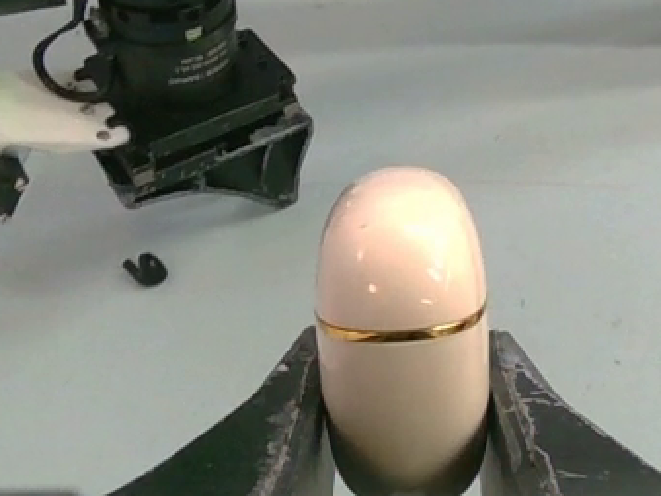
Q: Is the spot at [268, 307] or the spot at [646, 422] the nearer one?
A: The spot at [646, 422]
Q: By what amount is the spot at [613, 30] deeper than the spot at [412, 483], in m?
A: 0.447 meters
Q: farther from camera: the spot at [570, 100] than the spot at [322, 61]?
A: No
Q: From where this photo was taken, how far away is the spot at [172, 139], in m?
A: 0.388 meters
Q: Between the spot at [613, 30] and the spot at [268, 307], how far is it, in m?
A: 0.308 meters
